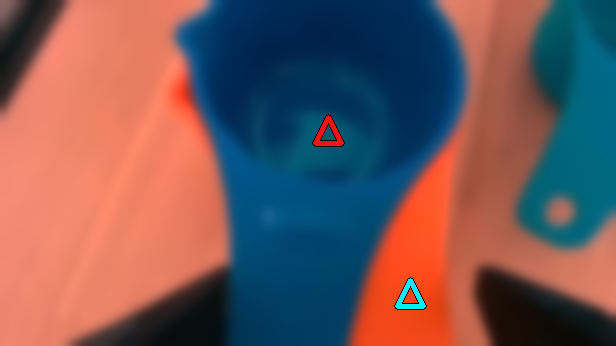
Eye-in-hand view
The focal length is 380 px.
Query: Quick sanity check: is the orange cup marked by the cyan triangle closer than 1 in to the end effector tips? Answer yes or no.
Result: yes
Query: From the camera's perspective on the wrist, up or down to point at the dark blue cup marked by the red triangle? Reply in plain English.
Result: The gripper should go up.
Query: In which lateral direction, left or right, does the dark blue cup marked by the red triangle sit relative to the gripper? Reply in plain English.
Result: Left, as far as I can tell.
